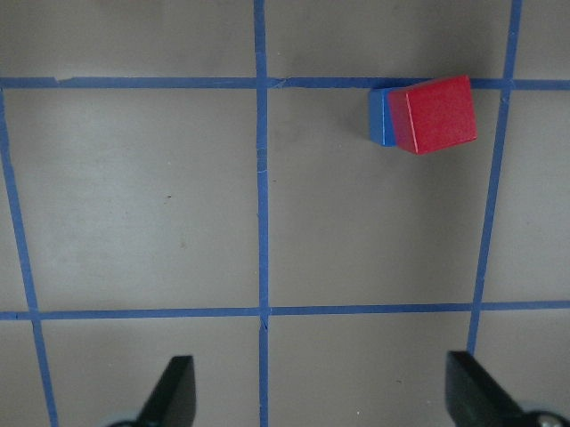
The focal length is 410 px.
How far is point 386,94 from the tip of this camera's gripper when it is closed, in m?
0.257

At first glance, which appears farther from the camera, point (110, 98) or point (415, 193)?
point (415, 193)

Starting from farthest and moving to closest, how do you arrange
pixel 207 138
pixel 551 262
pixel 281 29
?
pixel 551 262 > pixel 207 138 > pixel 281 29

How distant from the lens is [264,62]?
384 millimetres

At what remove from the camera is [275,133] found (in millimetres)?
403

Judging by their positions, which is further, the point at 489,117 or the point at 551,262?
the point at 551,262

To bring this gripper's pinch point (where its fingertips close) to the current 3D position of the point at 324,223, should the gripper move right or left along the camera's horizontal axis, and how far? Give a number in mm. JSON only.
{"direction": "right", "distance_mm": 28}

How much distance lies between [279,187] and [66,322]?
0.275 m

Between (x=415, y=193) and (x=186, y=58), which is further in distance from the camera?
(x=415, y=193)

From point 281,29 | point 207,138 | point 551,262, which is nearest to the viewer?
point 281,29

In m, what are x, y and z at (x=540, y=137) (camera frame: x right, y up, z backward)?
(0.256, 0.078, -0.415)

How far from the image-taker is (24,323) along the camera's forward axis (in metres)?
0.446

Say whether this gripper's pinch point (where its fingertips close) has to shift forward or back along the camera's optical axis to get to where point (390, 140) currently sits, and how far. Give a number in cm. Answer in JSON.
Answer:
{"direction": "forward", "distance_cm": 19.9}

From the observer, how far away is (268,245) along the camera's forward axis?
0.435 meters

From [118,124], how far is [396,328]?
1.201 ft

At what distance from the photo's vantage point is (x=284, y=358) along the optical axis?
476mm

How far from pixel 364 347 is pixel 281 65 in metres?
0.321

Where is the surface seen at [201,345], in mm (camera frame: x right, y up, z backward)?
(-95, -147, -466)

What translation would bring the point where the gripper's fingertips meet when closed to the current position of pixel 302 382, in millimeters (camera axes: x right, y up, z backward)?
(7, -140, -326)

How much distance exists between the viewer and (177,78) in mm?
384

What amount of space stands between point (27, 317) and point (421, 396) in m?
0.460

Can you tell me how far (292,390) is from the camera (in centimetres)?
48.9

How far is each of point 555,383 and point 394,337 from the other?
22.0 centimetres

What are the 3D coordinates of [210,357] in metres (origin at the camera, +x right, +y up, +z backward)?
(-0.086, -0.162, -0.471)

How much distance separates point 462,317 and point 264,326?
22.6 cm

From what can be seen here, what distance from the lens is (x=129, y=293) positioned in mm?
443

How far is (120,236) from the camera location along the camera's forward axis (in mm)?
425
